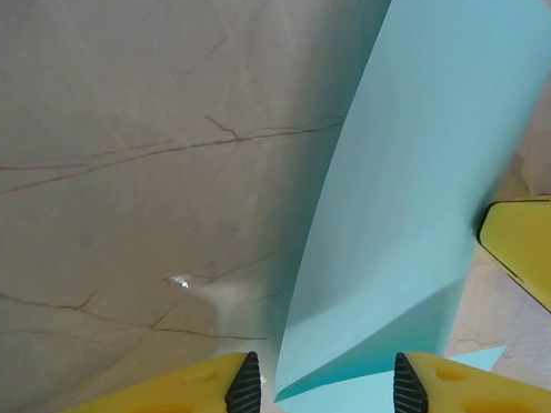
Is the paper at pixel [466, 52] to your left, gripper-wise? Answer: no
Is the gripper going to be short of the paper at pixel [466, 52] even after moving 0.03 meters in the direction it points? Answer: yes
